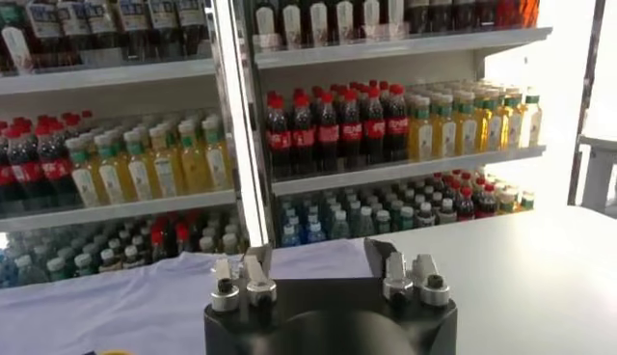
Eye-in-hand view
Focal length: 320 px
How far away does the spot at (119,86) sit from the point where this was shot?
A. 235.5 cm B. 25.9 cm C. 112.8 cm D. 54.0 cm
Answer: C. 112.8 cm
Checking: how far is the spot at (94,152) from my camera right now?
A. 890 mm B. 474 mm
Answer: A. 890 mm
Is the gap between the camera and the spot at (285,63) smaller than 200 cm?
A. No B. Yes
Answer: B. Yes
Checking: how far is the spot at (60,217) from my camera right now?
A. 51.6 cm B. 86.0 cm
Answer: B. 86.0 cm
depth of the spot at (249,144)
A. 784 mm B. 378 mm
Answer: A. 784 mm
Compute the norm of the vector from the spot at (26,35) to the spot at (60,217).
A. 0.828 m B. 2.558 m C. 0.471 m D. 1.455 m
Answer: C. 0.471 m
